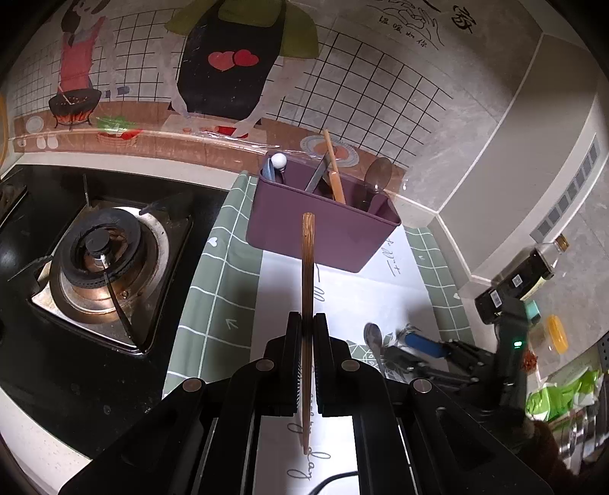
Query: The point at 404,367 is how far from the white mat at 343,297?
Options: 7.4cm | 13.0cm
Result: 13.0cm
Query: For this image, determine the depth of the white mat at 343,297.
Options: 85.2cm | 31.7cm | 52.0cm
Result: 31.7cm
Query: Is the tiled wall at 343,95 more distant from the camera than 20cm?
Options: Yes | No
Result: Yes
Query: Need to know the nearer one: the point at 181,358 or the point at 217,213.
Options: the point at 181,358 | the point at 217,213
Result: the point at 181,358
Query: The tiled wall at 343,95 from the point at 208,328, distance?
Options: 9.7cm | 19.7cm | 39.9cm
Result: 39.9cm
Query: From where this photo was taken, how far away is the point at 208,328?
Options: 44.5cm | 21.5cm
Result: 21.5cm
